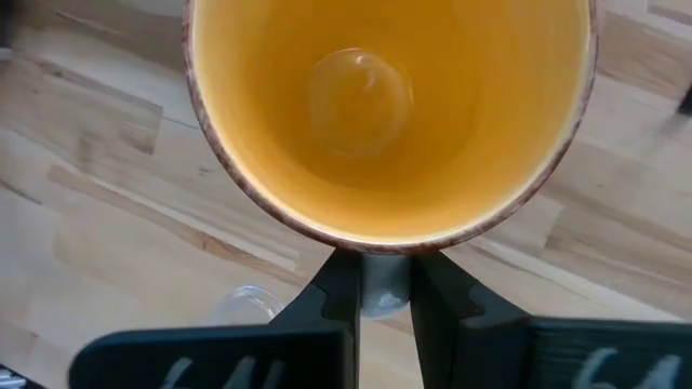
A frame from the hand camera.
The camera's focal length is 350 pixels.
[request] How far is pixel (469, 79) to pixel (620, 313) (meters)?
[reply] 0.244 meters.
[request] Tell me how far into the scene the handle near (385, 283) sits, measured from the camera. (Unit: meters)
[reply] 0.092 meters.
[request] Next, the distance between the handle near (385, 283) and pixel (106, 200). (Unit: meters)
[reply] 0.321 meters.
[request] Can you tell if pixel (469, 79) is closer to the camera than pixel (484, 217)? (yes/no)
[reply] No.
[request] How far into the scene is pixel (620, 313), counting from the camera (meters)?
[reply] 0.251 meters.
[request] Need the farther of pixel (111, 260) and pixel (497, 69) from the camera.
[reply] Pixel (111, 260).
